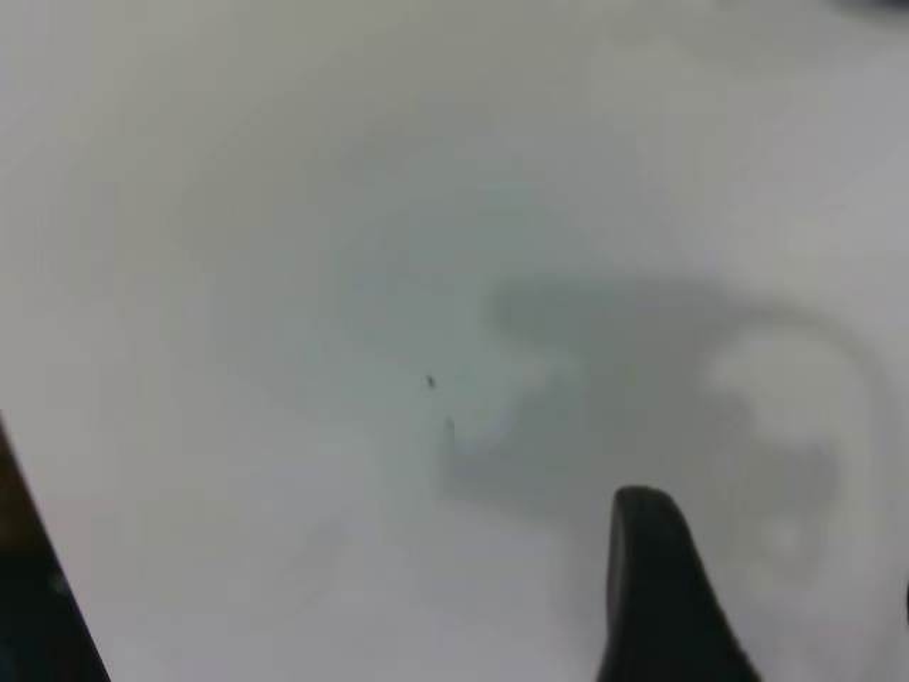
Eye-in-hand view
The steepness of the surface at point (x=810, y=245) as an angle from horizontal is 0°.
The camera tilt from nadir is 16°.
